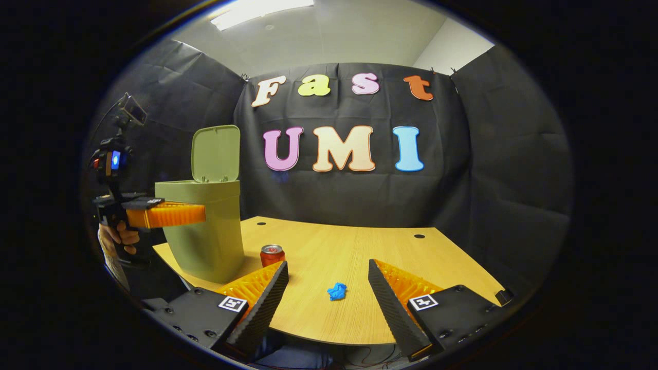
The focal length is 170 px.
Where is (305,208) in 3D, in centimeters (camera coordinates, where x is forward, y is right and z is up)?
(102.9, -10.7, -5.1)

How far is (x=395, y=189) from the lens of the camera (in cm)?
87.4

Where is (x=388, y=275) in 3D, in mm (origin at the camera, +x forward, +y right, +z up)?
(114, 52, -67)

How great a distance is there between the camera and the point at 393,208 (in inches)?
34.97

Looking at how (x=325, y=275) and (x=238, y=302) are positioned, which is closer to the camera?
(x=238, y=302)

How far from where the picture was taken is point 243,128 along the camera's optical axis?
1139 mm

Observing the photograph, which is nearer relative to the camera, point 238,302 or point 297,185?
point 238,302

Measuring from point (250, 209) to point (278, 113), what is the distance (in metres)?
0.816

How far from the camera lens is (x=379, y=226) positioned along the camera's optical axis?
0.920 metres

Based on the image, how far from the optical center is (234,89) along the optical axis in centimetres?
106.3

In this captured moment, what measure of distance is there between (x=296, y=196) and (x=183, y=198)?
2.616 feet

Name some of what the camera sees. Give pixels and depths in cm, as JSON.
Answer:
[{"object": "paper", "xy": [337, 291], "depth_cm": 32.6}, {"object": "bin", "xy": [205, 226], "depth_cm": 28.3}]

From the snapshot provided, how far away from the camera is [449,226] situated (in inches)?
31.82

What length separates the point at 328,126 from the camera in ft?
3.107

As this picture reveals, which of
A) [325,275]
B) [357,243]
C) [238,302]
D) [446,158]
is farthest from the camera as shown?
[446,158]

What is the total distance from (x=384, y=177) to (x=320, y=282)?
0.716 meters

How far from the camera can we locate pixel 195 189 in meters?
0.258

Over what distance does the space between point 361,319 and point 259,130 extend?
4.323 ft
